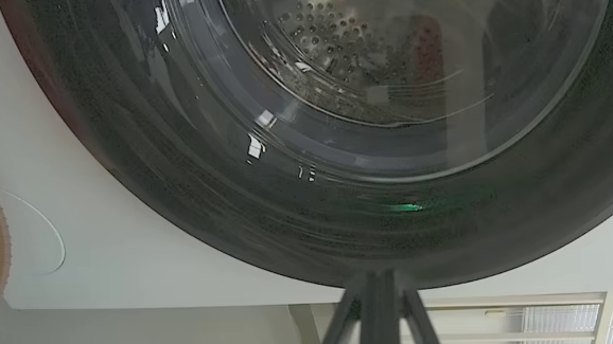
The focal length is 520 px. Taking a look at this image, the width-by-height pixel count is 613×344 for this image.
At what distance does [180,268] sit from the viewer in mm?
463

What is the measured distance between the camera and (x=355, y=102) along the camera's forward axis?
0.411 metres

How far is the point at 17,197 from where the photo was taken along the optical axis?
1.541 feet

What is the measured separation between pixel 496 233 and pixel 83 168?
0.331 meters

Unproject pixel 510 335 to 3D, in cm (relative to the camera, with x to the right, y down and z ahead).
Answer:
(70.8, 56.8, 165.9)

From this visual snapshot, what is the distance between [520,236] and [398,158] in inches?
4.59

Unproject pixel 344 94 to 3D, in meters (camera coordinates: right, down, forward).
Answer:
(0.031, -0.059, 0.410)

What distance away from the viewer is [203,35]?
0.386 m

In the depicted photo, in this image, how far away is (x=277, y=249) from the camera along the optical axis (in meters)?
0.427

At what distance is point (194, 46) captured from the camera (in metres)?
0.388

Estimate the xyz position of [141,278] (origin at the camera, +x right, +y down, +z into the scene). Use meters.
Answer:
(-0.144, 0.097, 0.480)

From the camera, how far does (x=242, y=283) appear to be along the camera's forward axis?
456 mm

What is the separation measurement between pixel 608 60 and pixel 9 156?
456 mm

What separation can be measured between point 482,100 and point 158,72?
233mm

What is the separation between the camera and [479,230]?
1.314ft

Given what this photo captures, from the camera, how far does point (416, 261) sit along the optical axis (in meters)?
0.419
